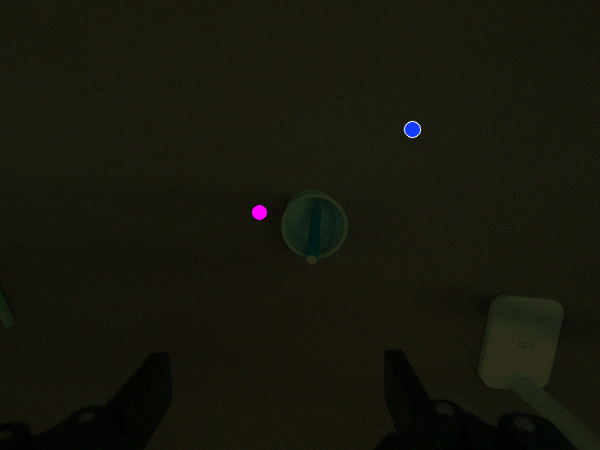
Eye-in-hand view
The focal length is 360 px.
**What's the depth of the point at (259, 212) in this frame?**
About 58.2 cm

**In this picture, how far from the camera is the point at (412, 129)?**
About 56.2 cm

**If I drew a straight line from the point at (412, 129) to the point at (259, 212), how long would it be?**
About 27.2 cm

